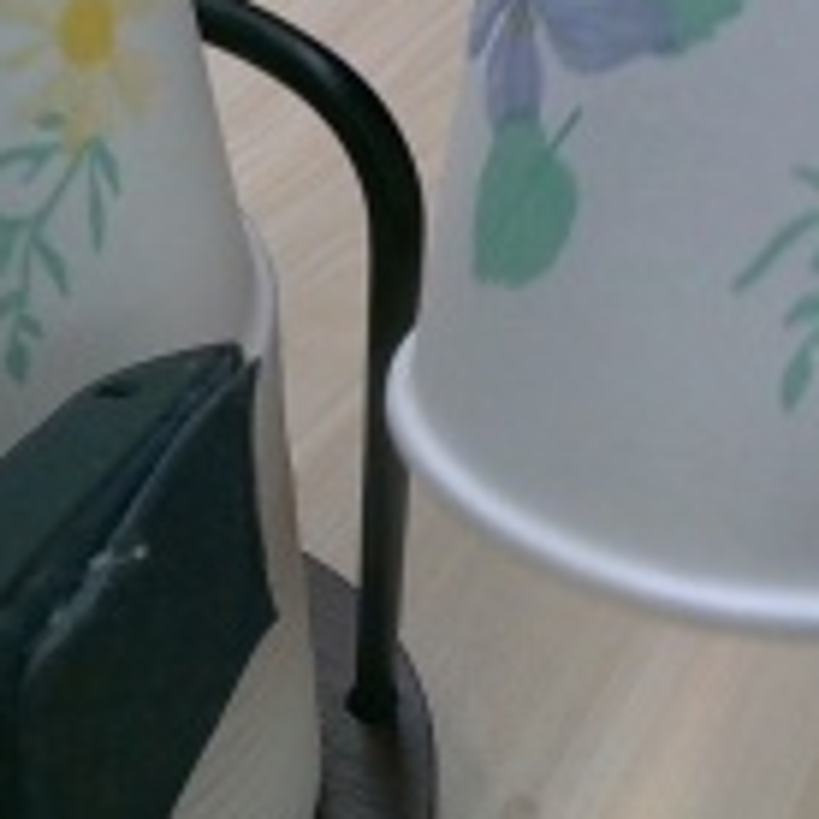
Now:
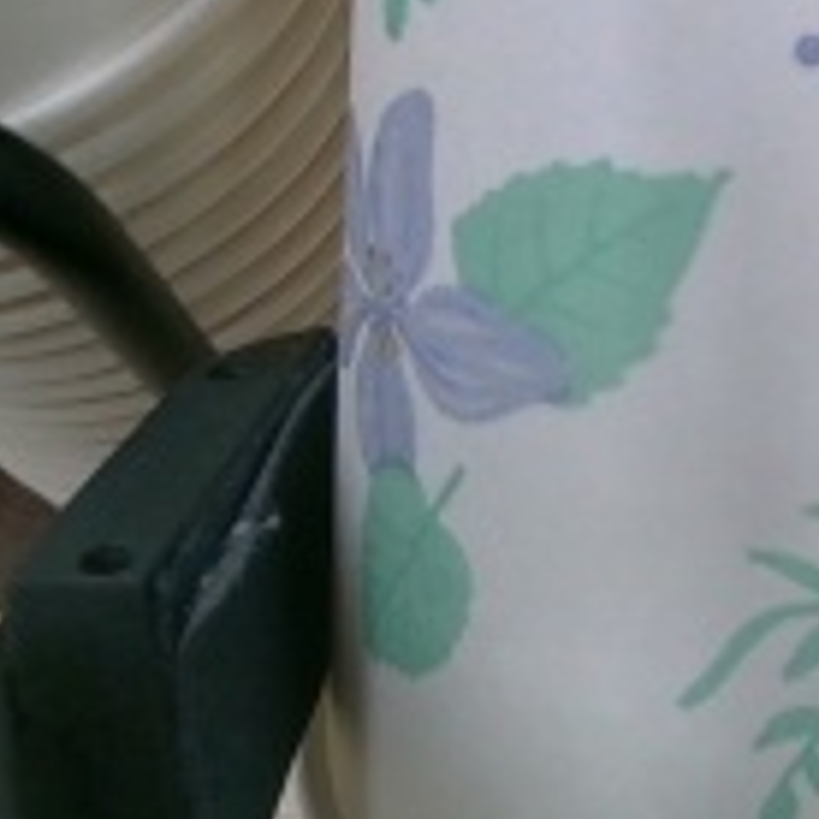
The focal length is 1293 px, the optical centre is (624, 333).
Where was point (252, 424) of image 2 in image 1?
on the gripper
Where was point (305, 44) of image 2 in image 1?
hidden
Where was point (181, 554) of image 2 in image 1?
on the gripper
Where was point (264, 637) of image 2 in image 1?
on the gripper
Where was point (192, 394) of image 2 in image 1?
on the gripper
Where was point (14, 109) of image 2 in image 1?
out of view
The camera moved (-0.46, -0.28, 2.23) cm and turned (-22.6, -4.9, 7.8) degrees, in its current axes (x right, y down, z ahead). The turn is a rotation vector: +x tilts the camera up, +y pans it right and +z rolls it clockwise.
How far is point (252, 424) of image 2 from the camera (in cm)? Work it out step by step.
Same point in image 1: it moves with the camera, so can't triangulate
Depth: about 7.7 cm
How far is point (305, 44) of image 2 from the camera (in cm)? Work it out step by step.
Same point in image 1: hidden, so can't triangulate
Depth: about 11.2 cm
